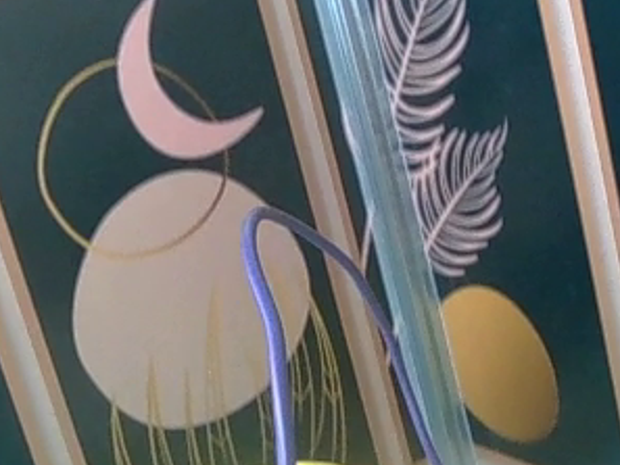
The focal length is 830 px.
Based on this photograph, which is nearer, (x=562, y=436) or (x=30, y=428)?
(x=30, y=428)

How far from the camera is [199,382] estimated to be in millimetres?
825

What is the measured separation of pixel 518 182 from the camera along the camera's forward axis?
30.81 inches

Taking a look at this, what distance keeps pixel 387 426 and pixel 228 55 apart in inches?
17.93

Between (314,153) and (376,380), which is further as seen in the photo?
(376,380)

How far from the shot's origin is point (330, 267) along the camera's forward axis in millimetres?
903

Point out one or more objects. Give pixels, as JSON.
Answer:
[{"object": "purple cable", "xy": [274, 326]}]

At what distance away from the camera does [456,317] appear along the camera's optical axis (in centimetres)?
93.0

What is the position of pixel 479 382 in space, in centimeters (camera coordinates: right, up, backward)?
(18.8, -16.7, -93.4)

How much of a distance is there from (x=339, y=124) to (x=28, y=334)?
39.2 centimetres

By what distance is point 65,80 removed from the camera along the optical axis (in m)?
0.73

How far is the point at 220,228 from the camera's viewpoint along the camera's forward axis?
828mm

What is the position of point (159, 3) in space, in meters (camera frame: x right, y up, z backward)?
(-0.144, 0.220, -0.778)

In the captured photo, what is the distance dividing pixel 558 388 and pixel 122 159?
19.02 inches

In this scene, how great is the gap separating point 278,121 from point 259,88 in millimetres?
40

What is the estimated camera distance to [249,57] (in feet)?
2.74

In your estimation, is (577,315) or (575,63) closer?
(575,63)

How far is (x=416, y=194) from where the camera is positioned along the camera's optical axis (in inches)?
35.88
